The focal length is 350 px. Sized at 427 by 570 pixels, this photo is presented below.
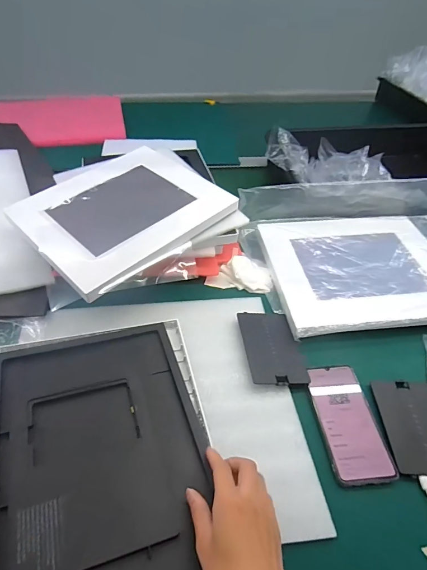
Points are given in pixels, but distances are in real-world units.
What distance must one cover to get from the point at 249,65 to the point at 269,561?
6.475 feet

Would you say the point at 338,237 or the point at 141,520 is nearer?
the point at 141,520

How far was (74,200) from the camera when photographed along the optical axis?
1.872 feet

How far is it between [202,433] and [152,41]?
1.935m

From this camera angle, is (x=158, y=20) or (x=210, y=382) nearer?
(x=210, y=382)

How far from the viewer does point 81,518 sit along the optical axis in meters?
0.317

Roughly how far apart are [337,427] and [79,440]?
1.028 ft

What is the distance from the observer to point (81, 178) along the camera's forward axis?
600 mm

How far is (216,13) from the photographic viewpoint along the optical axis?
1663 mm

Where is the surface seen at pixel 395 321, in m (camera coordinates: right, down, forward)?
(0.265, 0.055, 0.533)

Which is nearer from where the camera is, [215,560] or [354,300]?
[215,560]

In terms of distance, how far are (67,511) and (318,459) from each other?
0.932ft

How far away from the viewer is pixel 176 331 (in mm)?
508

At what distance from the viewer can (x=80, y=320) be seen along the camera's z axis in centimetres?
50.7

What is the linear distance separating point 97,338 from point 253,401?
232mm

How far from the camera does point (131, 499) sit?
0.341 m

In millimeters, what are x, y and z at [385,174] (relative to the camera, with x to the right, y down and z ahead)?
(325, -209, 701)

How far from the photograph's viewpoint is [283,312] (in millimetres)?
555

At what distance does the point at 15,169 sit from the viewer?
71.5 cm

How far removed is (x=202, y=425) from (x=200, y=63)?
190.3cm

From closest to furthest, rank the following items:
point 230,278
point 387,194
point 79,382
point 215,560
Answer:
1. point 215,560
2. point 79,382
3. point 230,278
4. point 387,194

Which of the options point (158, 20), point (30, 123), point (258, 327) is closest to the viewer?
point (258, 327)

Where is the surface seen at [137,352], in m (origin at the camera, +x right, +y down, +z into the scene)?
(-0.107, 0.094, 0.471)
